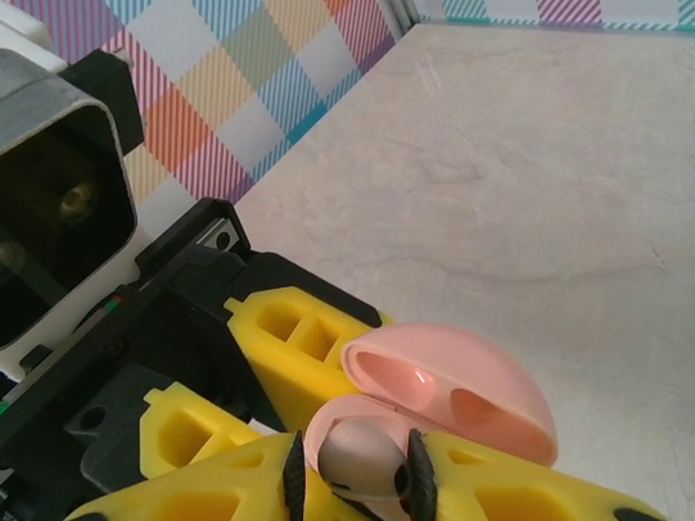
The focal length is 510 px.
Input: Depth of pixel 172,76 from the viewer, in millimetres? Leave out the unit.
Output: 678
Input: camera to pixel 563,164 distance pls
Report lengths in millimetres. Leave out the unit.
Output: 497
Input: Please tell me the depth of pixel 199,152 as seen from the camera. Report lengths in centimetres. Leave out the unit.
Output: 74
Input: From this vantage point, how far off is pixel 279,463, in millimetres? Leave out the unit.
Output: 75
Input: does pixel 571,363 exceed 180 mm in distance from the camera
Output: yes
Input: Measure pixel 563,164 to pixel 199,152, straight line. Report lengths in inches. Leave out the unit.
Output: 20
